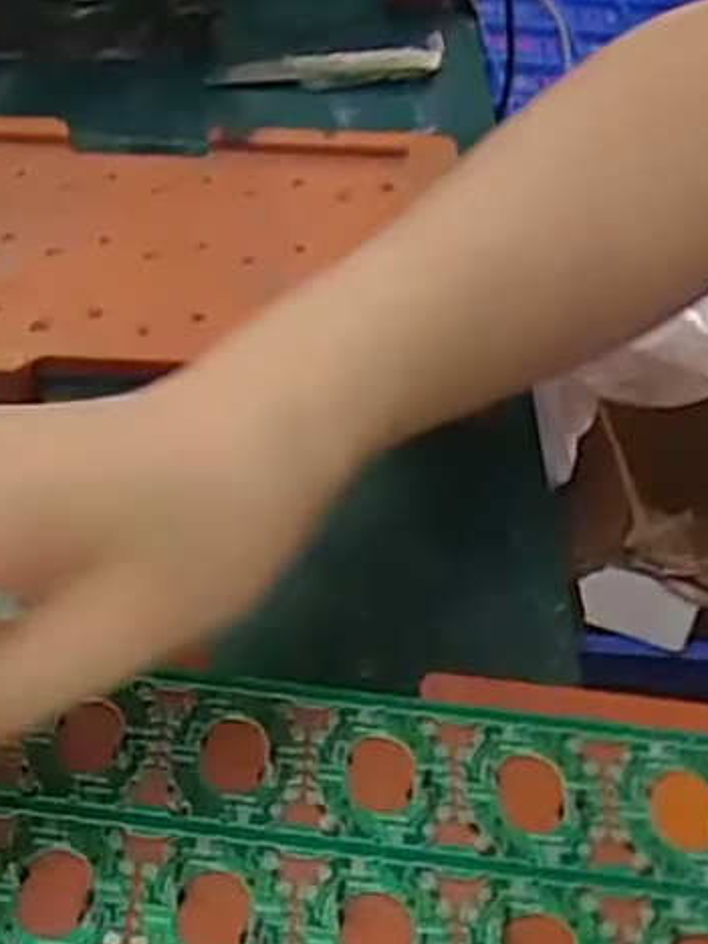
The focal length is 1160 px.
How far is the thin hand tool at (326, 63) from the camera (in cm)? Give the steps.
Edges: (207, 85), (444, 51)
Real size across the view ≈ 10.4 cm
Size in pixels = √((444 - 207)² + (85 - 51)²) = 239 px
Depth = focal length · real size / size in pixels = 1160 · 10.4 / 239 = 50.5 cm
